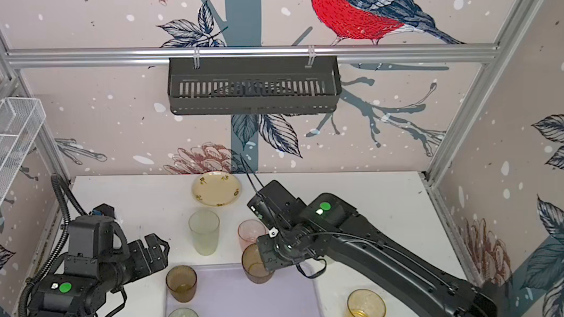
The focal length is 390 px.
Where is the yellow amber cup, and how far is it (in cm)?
(364, 311), 92.9 cm
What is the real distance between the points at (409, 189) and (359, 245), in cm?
79.5
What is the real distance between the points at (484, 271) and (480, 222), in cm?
13.2
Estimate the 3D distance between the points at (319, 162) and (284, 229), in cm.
67.3
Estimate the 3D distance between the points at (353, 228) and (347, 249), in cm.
3.1
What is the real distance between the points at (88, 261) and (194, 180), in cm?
69.2
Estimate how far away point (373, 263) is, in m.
0.509
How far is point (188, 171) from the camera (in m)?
1.257
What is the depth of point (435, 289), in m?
0.475
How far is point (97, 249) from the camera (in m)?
0.571
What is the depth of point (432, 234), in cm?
108.6
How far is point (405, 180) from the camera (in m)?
1.212
